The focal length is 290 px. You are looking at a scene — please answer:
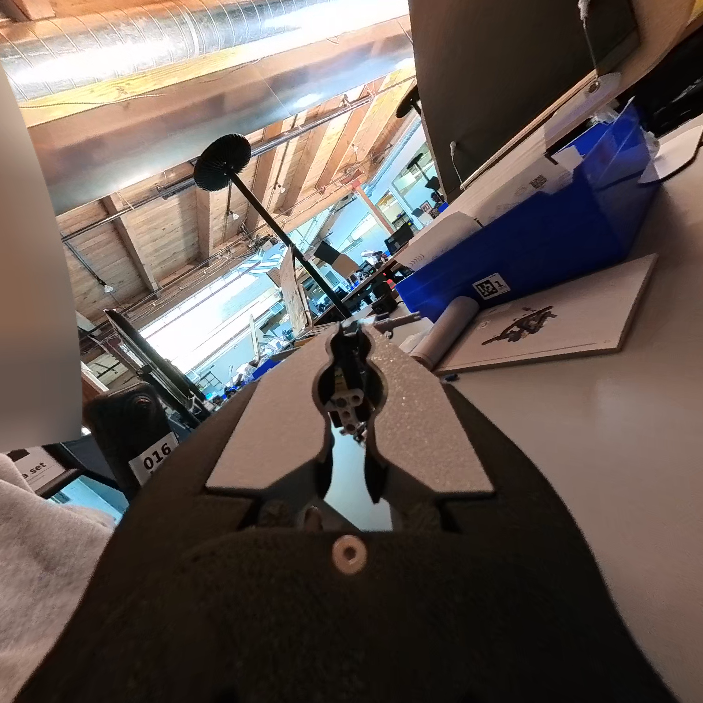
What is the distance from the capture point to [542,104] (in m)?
0.387

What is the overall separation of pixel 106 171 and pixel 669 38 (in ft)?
9.424

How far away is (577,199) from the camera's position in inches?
10.55

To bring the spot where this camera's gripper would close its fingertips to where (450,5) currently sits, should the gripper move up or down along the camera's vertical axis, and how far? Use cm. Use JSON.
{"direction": "up", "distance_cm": 54.0}

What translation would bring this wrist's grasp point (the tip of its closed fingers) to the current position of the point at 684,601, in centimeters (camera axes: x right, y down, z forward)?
(11.2, 9.9, -5.3)

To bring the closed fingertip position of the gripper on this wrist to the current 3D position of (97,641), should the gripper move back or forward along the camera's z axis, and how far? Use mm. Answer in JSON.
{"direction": "back", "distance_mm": 110}

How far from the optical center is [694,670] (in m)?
0.088

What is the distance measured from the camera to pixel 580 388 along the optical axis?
7.84 inches

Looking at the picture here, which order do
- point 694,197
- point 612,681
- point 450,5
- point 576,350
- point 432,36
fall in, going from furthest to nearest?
point 432,36
point 450,5
point 694,197
point 576,350
point 612,681

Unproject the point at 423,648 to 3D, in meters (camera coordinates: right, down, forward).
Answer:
(0.010, 0.041, 0.041)

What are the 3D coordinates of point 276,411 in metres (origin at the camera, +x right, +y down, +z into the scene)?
(-0.021, 0.017, 0.083)

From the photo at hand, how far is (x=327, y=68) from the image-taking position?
10.039 ft

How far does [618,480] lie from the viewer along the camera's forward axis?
14.1cm

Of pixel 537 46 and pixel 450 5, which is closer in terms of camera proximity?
pixel 537 46

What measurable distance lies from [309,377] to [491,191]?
320 millimetres

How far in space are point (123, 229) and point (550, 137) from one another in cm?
468.8

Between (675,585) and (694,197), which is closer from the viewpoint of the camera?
(675,585)

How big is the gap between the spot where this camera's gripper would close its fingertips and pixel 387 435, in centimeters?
8.5

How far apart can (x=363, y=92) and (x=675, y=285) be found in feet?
19.824

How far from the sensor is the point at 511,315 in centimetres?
34.7

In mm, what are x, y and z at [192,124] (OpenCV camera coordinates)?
(-1269, -1813, 2353)

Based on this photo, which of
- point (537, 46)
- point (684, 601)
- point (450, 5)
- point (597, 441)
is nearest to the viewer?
point (684, 601)

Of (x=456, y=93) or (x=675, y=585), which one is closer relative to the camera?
(x=675, y=585)

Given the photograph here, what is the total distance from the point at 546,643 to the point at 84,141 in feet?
9.798

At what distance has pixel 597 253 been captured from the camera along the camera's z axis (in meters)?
0.291

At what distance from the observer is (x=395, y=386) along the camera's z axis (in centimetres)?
9.4

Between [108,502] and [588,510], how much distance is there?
18.120 ft
